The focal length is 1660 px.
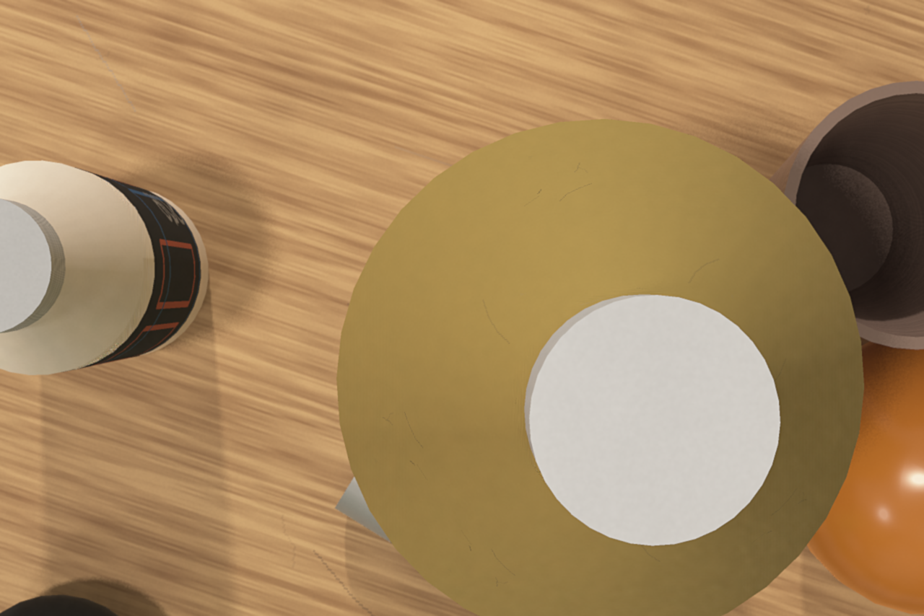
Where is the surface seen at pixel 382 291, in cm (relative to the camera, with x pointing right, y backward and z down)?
(-1.3, -26.8, -0.3)

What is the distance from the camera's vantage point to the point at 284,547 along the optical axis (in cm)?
51.1

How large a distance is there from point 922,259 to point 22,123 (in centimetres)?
27.2

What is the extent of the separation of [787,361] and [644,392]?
0.049 metres

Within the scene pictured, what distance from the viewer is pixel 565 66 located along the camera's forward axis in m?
0.509

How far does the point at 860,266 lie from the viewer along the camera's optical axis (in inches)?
19.90

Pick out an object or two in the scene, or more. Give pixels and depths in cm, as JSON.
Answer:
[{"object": "cup", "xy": [870, 205], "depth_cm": 50.5}]

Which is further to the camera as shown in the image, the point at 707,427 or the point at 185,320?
the point at 185,320

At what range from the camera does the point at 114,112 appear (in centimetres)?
50.9

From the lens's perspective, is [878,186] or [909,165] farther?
[878,186]

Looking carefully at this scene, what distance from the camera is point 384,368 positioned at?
26.1cm

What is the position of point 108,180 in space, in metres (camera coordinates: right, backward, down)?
(-0.091, -0.427, -0.033)

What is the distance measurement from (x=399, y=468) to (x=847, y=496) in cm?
21.9

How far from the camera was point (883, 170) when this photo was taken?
19.30 inches

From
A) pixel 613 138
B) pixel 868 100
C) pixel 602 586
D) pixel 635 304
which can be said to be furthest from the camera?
pixel 868 100

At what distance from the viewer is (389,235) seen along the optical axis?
0.902ft

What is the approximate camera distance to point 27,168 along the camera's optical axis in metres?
0.400

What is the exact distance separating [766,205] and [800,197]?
0.244 m
